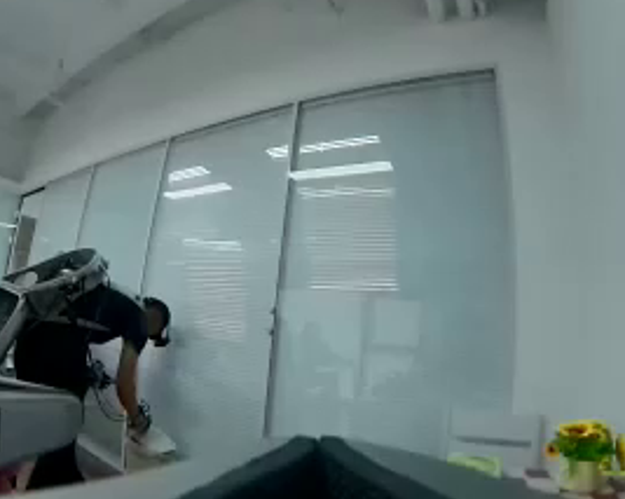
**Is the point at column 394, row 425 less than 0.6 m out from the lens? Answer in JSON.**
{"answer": false}

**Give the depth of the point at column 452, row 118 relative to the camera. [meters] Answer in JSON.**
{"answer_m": 1.59}

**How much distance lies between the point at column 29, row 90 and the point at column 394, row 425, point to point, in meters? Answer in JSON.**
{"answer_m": 5.12}

